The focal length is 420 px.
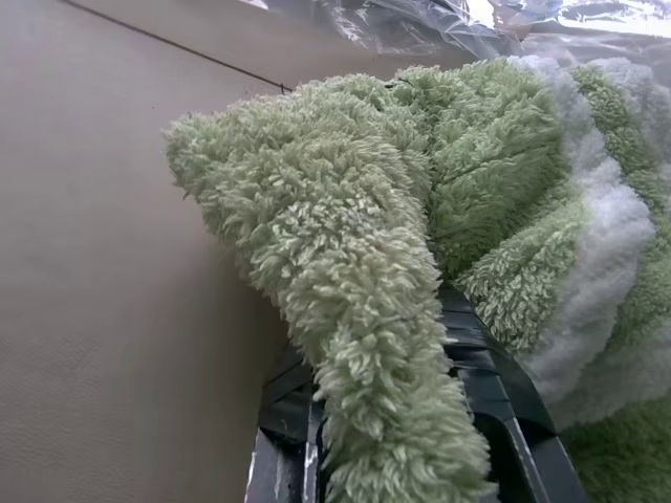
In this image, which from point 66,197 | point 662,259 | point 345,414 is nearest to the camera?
point 345,414

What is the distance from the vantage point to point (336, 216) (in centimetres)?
6.3

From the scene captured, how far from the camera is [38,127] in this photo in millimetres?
118

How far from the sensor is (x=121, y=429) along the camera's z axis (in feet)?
0.27

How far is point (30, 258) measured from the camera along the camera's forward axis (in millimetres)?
95

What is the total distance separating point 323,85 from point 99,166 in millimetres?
70

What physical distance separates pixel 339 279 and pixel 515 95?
65mm

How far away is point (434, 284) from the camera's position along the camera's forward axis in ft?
0.21

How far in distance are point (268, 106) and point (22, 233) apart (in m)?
0.07

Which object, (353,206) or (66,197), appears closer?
(353,206)

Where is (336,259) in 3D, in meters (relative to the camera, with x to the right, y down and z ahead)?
(0.001, 0.001, 0.060)

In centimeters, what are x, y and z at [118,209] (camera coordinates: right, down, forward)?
(-5.7, -1.2, 11.0)

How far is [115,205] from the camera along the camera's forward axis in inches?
4.35

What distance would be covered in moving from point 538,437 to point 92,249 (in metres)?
0.10

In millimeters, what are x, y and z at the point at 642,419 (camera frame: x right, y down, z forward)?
(61, 33, 80)

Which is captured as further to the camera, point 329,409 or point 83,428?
point 83,428

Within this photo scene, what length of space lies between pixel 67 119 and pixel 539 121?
0.426 feet

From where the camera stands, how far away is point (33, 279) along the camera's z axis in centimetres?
9.2

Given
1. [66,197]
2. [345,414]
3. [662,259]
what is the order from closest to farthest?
[345,414] < [662,259] < [66,197]

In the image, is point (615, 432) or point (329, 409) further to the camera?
point (615, 432)

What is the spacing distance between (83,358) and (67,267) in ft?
0.08

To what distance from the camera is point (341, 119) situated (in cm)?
8.0

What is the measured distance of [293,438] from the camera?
0.06 meters
